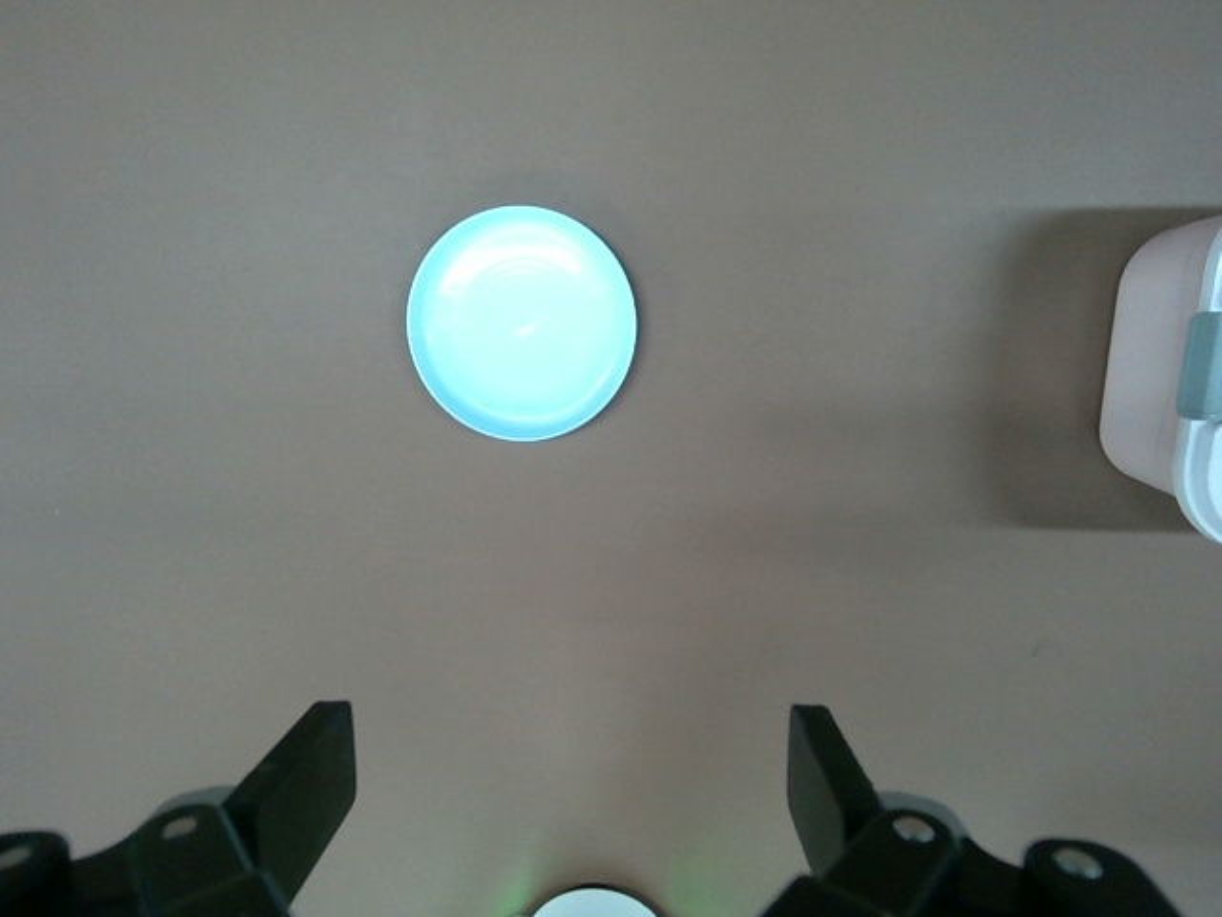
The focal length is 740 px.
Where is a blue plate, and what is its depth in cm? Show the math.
Pixel: (520, 304)
Endpoints: (522, 207), (522, 440)
Apparent span = 440 - 207 = 233 px
Actual span: about 18.4 cm
Depth = focal length * actual span / apparent span = 740 * 18.4 / 233 = 58.4 cm
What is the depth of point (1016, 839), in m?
0.676
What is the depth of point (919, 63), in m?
0.551
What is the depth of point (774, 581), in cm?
63.9
